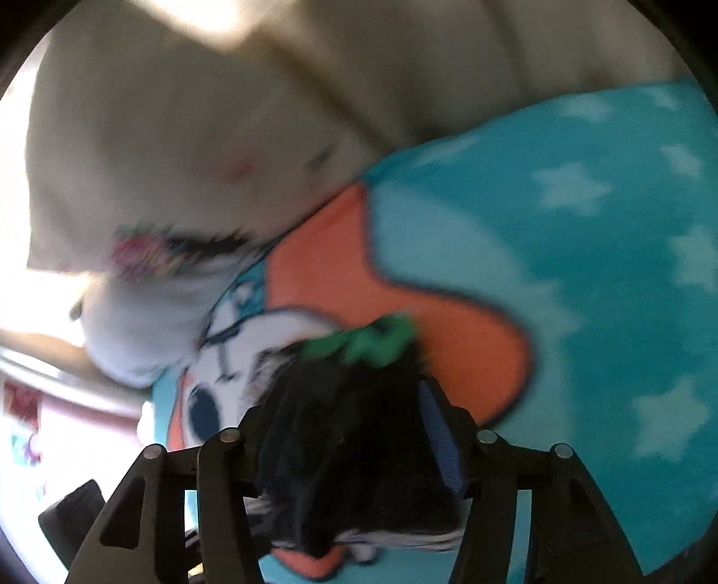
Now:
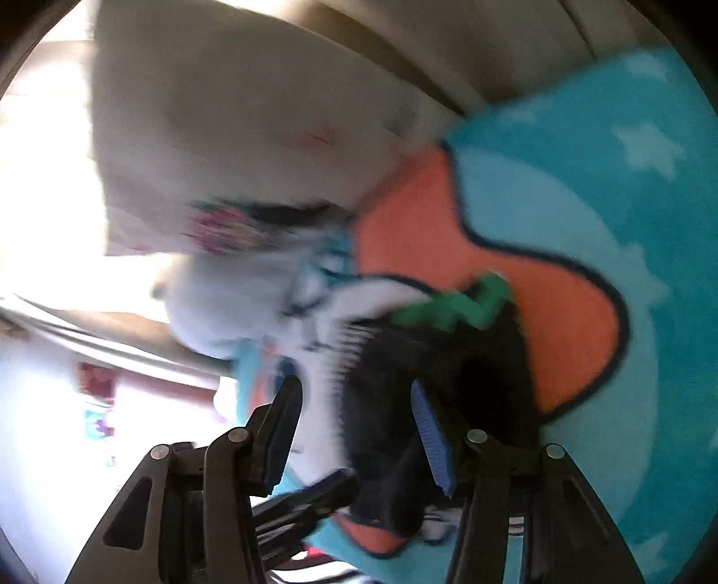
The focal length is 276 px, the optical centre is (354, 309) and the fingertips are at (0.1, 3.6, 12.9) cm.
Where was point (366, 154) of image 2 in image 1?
[285, 188]
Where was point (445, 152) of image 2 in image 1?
[362, 189]
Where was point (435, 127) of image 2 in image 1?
[354, 164]
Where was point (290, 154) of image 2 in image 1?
[213, 185]
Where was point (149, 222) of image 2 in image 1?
[73, 240]
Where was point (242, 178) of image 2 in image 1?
[165, 204]
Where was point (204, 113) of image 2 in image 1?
[137, 137]
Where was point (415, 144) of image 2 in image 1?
[333, 180]
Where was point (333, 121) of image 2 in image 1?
[258, 153]
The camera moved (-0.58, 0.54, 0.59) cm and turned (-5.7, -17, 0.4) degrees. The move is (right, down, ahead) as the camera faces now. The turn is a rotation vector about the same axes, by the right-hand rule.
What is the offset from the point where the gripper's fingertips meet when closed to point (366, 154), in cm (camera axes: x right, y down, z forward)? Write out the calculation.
Match in image 1: (285, 188)
Lens distortion: too large to triangulate
Estimated depth ≈ 19.5 cm
Right of the camera ≈ 0.9 cm
Down from the camera ≈ -12.3 cm
Offset = (right, down, depth) - fingertips = (0.9, -12.3, 19.5) - (0.1, 3.6, 12.9) = (0.8, -15.9, 6.6) cm
If I closed now, would that point be between the fingertips? no
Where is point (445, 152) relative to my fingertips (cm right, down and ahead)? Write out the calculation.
Match in image 1: (362, 189)
Lens distortion: too large to triangulate
Estimated depth ≈ 20.7 cm
Right of the camera ≈ 8.1 cm
Down from the camera ≈ -14.0 cm
Offset = (right, down, depth) - fingertips = (8.1, -14.0, 20.7) - (0.1, 3.6, 12.9) = (8.0, -17.6, 7.8) cm
If I closed now, would that point be between the fingertips? no
